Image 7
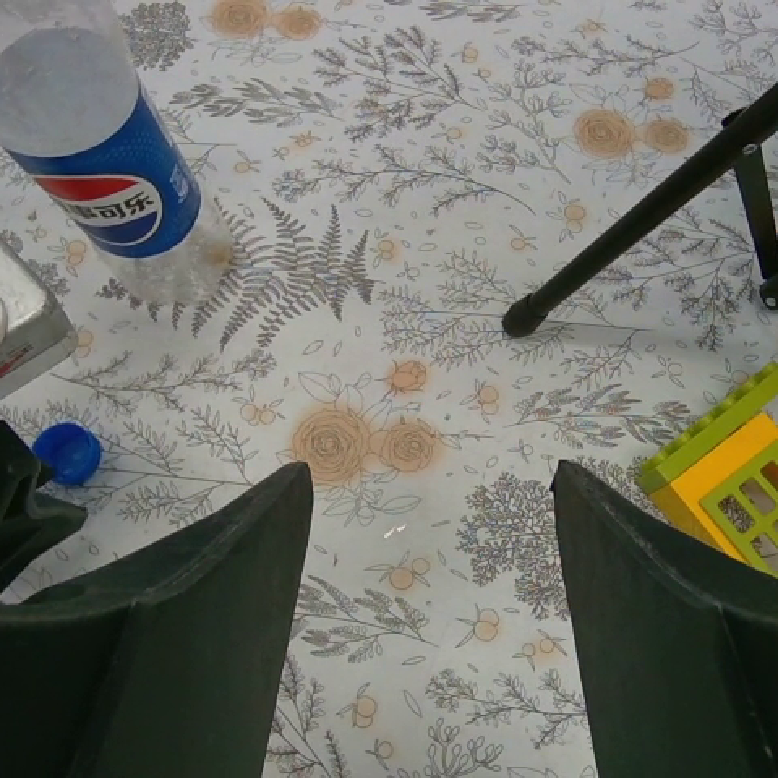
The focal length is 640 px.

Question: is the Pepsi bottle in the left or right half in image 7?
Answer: left

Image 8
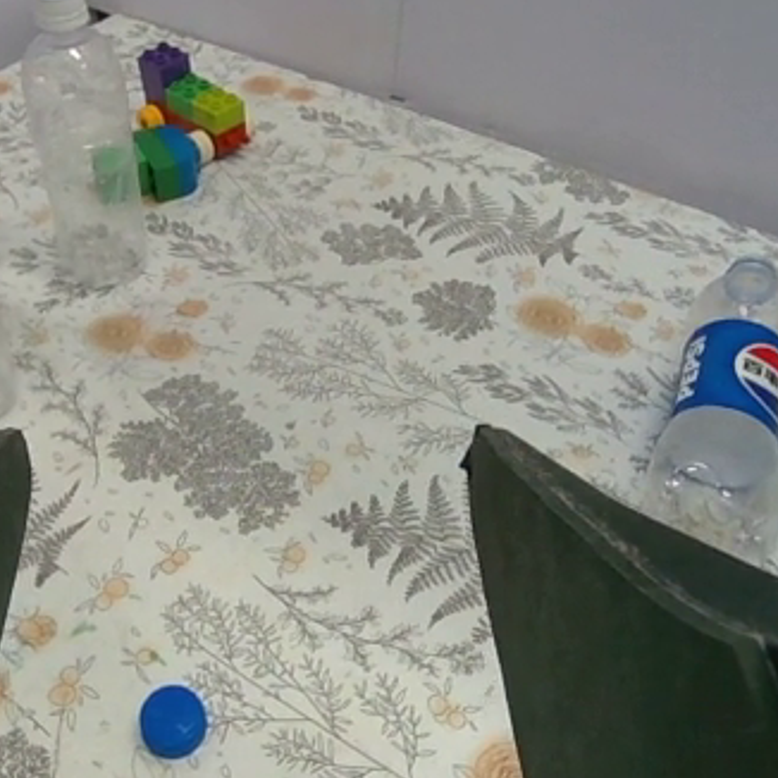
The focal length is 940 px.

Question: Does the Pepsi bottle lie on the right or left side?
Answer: right

